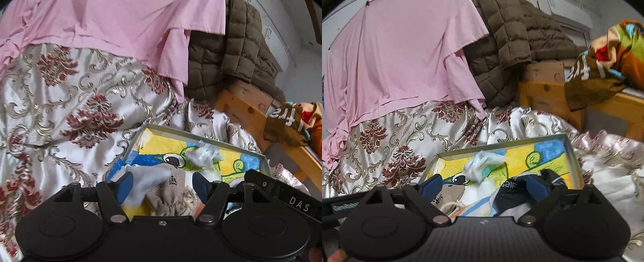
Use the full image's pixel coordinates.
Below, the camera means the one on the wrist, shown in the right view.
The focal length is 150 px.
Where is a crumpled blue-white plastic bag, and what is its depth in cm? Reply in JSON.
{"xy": [481, 167], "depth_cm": 32.4}
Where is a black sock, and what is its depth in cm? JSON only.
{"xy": [511, 193], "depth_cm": 18.8}
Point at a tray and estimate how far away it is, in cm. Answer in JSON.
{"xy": [503, 144], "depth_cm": 36.1}
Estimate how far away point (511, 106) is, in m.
0.62
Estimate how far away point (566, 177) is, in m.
0.24
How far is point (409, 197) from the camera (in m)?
0.07
